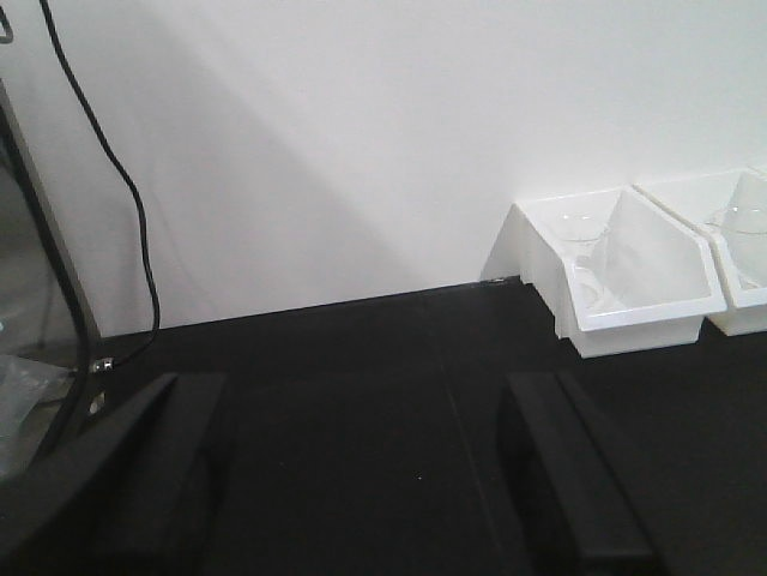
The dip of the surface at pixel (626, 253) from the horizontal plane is 76 degrees.
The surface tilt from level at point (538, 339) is 0 degrees.
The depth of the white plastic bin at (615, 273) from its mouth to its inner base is 11 centimeters.
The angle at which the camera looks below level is 29 degrees.
